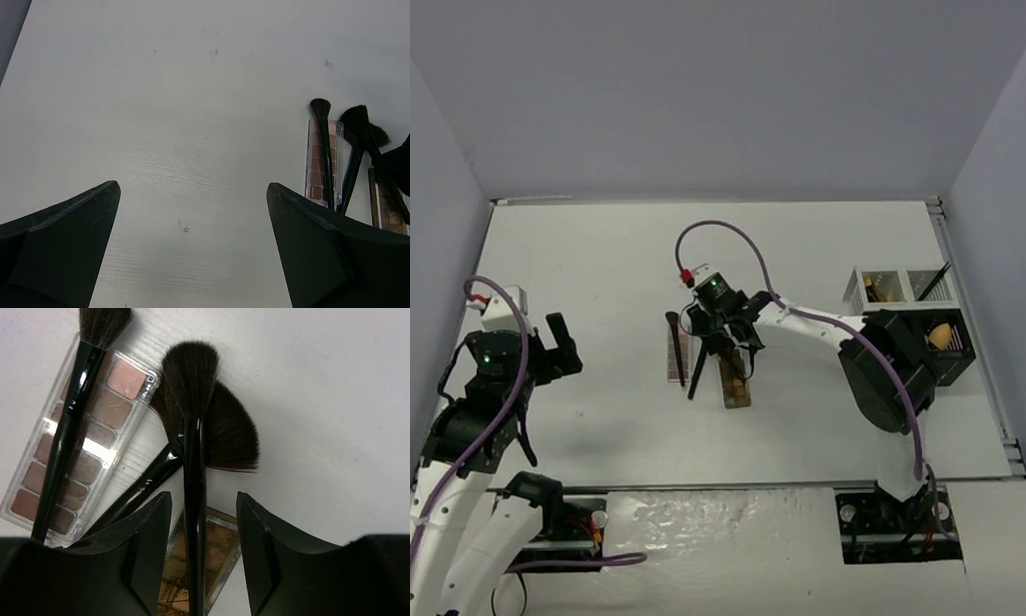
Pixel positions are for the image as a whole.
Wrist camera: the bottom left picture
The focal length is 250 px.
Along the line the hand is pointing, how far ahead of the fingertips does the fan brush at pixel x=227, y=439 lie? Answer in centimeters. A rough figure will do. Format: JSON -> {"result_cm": 3}
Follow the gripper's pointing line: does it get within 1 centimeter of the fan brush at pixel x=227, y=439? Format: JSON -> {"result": false}
